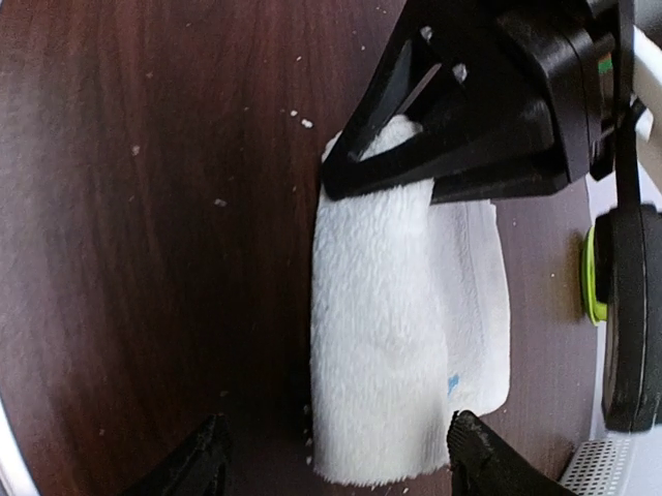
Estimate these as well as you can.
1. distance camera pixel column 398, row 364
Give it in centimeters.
~10.6 cm
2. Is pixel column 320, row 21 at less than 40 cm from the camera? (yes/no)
yes
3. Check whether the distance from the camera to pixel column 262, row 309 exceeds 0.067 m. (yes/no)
yes
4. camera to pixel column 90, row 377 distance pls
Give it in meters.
~0.081 m
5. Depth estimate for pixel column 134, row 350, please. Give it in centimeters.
~9.1 cm
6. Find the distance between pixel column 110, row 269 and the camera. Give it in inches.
~3.5 in
